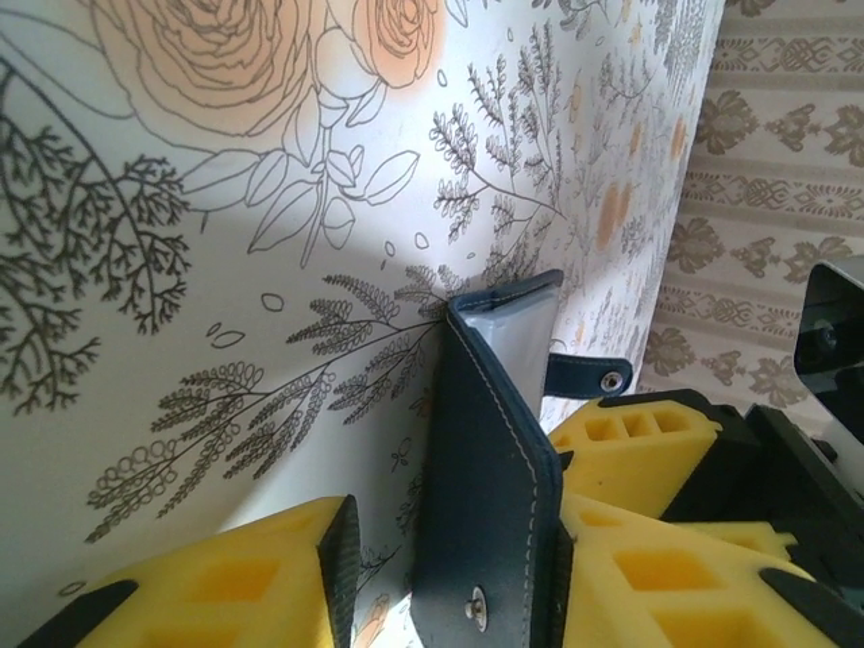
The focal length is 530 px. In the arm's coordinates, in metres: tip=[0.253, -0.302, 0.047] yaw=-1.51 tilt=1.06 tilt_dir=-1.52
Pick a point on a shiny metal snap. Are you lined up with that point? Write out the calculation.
Shiny metal snap: at (475, 608)
Going straight down, the gripper lands at: (304, 458)
Offset right in the image ≈ 0.009 m
Offset up in the image ≈ -0.034 m
Image right, in the arm's axes = (cos(yaw), sin(yaw)) = (cos(-1.51), sin(-1.51)) = (0.061, -0.998)
Image up, in the arm's axes = (-sin(yaw), cos(yaw)) = (0.998, 0.061)
Move = offset right × image right + offset up × image up = 0.009 × (0.061, -0.998) + (-0.034) × (0.998, 0.061) = (-0.033, -0.011) m
Goal = tip + move = (0.253, -0.302) + (-0.033, -0.011) = (0.220, -0.313) m
Distance to move = √((-0.033)² + (-0.011)²) = 0.035 m
Lined up (within 0.02 m)? 0.035 ≥ 0.02, so no
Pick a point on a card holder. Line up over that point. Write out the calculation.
Card holder: at (488, 523)
Going straight down, the gripper lands at: (304, 458)
Offset right in the image ≈ 0.013 m
Offset up in the image ≈ -0.012 m
Image right, in the arm's axes = (cos(yaw), sin(yaw)) = (cos(-1.51), sin(-1.51)) = (0.061, -0.998)
Image up, in the arm's axes = (-sin(yaw), cos(yaw)) = (0.998, 0.061)
Move = offset right × image right + offset up × image up = 0.013 × (0.061, -0.998) + (-0.012) × (0.998, 0.061) = (-0.011, -0.014) m
Goal = tip + move = (0.253, -0.302) + (-0.011, -0.014) = (0.242, -0.316) m
Distance to move = √((-0.011)² + (-0.014)²) = 0.018 m
Lined up before moving (within 0.02 m)? 0.018 < 0.02, so yes
